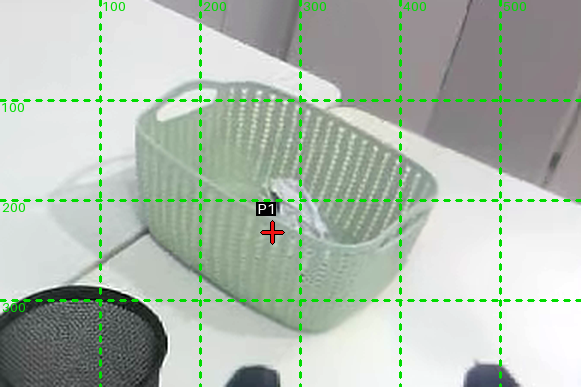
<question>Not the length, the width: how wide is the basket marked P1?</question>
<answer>21.6cm</answer>
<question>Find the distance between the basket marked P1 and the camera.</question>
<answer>55.4cm</answer>
